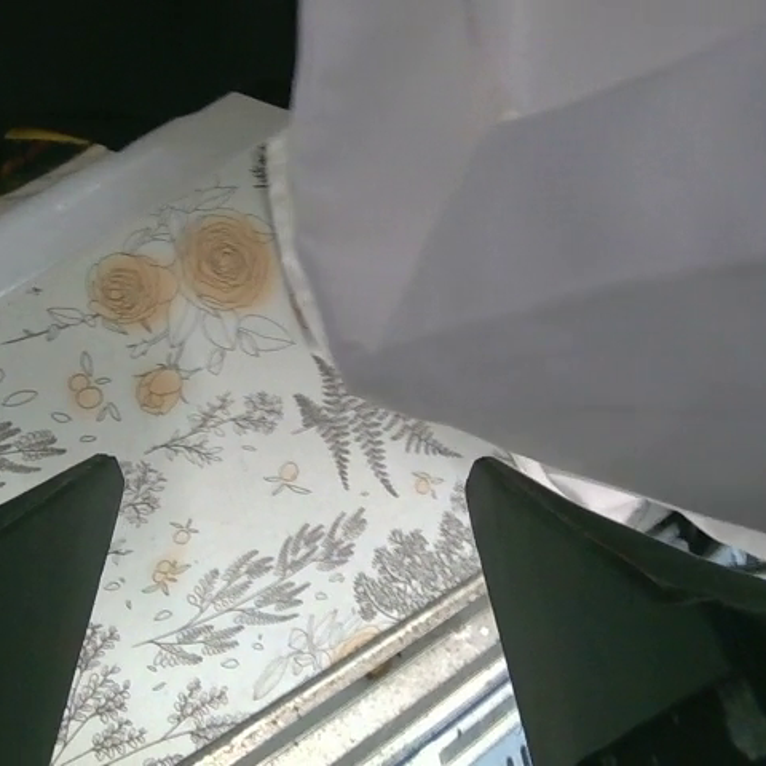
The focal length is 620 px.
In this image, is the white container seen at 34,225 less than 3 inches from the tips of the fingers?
no
